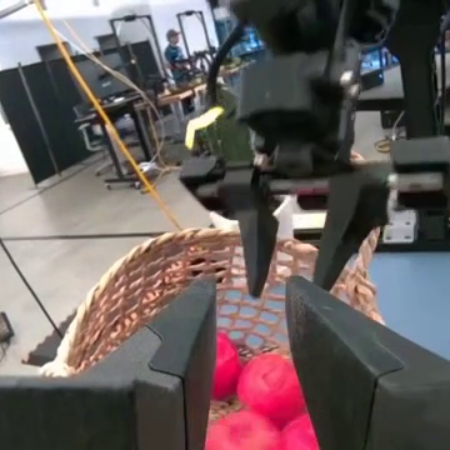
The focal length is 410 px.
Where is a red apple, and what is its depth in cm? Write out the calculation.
Location: (228, 361)
Edge pixels: (225, 397), (230, 340)
Size in pixels = sqrt((230 - 225)**2 + (397 - 340)**2) = 57 px
True size ~ 6.5 cm
Depth = focal length * true size / size in pixels = 410 * 6.5 / 57 = 46.8 cm
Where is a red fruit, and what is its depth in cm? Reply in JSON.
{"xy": [269, 389], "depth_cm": 41.5}
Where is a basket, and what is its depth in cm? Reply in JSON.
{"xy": [186, 255], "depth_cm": 44.6}
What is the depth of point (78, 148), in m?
5.935
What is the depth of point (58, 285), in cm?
289.5
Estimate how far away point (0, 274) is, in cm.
332.8
